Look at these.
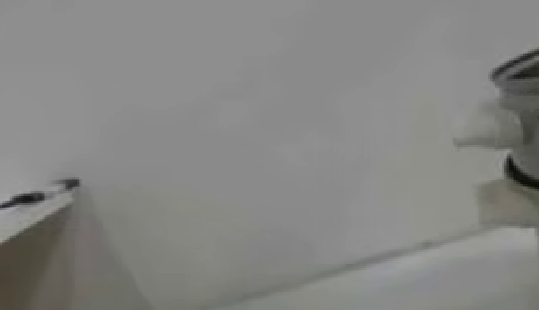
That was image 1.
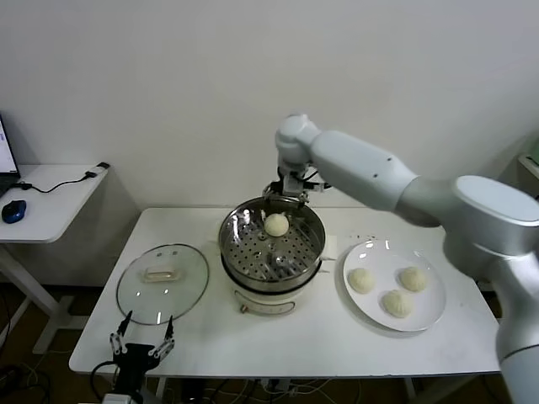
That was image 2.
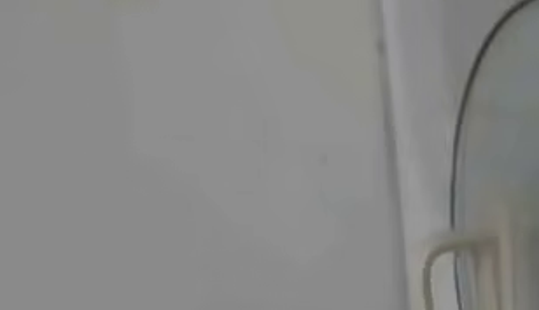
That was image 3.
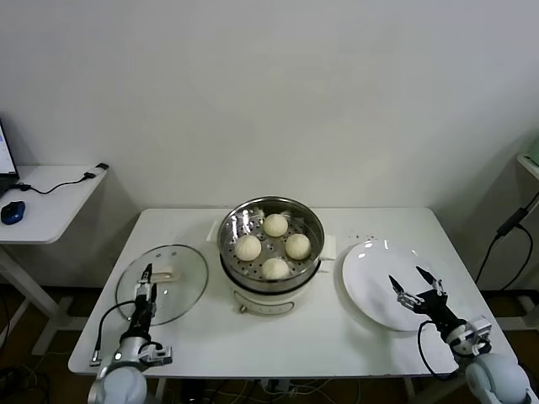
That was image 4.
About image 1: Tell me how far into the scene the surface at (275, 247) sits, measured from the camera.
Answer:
748 millimetres
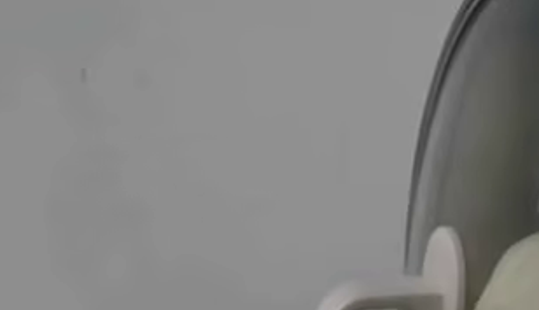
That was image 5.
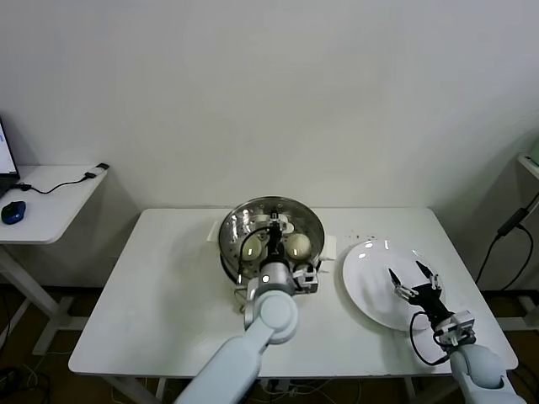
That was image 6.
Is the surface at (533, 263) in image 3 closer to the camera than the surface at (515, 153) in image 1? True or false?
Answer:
true
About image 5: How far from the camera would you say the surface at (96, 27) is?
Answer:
492 millimetres
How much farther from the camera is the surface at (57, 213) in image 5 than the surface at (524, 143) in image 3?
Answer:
208 millimetres
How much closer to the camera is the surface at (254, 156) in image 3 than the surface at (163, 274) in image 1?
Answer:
173 millimetres
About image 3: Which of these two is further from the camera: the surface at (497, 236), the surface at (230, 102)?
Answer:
the surface at (230, 102)
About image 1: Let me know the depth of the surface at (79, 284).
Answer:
777 millimetres
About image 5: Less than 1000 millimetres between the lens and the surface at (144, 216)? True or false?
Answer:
true
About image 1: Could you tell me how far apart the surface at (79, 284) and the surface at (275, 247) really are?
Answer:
271 millimetres
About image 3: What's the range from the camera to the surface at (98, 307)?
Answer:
599 millimetres
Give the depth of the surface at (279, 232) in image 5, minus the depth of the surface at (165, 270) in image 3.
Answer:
-103 millimetres
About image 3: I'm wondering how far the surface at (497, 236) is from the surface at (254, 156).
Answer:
363 millimetres
